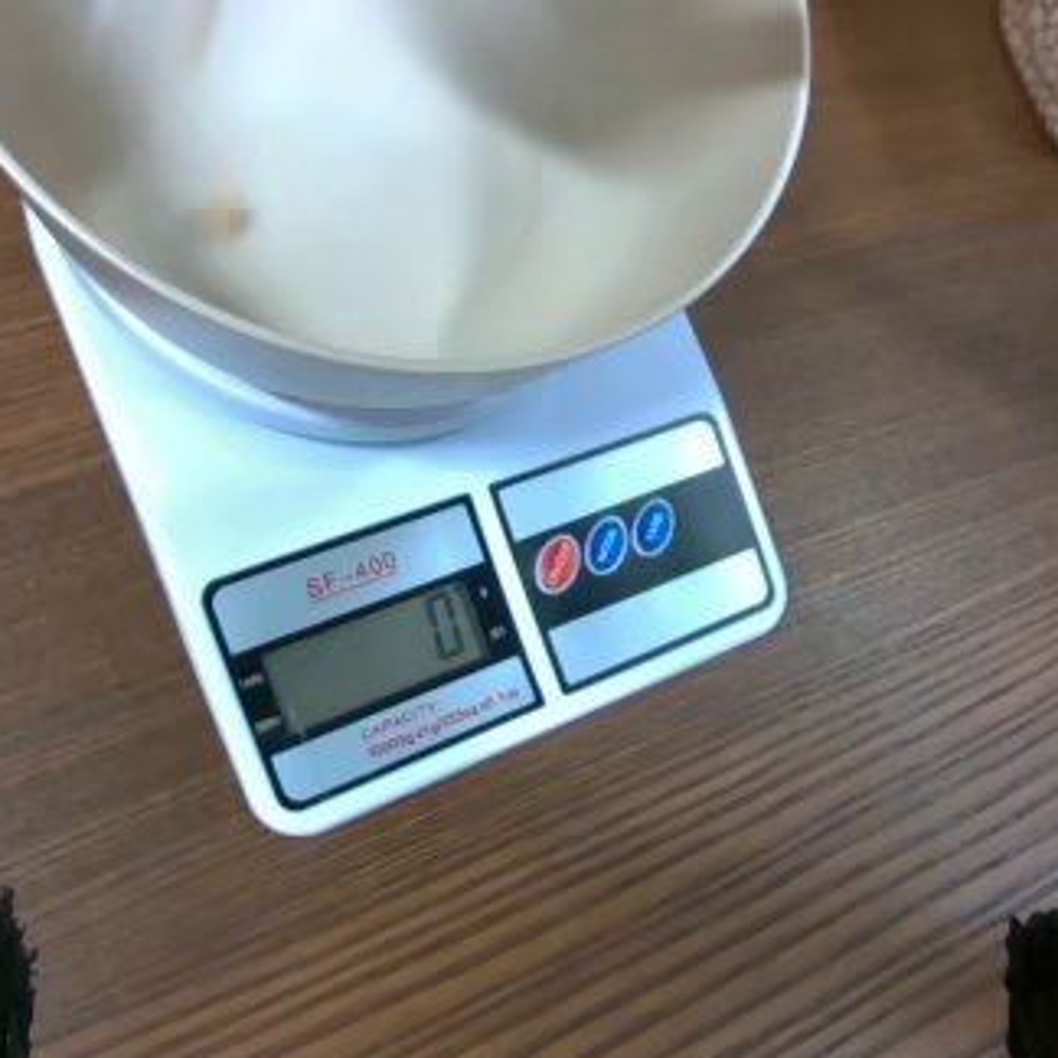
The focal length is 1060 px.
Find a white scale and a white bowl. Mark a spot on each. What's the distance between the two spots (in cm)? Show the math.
White scale: pixel (435, 589), depth ≈ 25.6 cm
White bowl: pixel (494, 164), depth ≈ 25.7 cm
Offset in the image plane ≈ 10.4 cm
Depth offset = 25.7 - 25.6 = 0.1 cm
Distance = sqrt(offset in the image plane^2 + depth offset^2) = sqrt(10.4^2 + 0.1^2) = 10.4 cm
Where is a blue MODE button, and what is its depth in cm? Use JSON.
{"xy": [654, 520], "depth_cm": 27.7}
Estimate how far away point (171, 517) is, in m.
0.237
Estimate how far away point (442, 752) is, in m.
0.254
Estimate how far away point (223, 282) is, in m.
0.233
